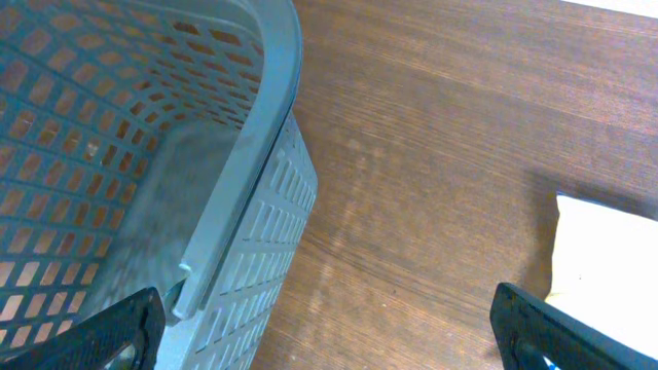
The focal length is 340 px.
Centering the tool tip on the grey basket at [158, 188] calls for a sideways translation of nine inches left.
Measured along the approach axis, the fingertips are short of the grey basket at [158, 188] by thirteen inches.
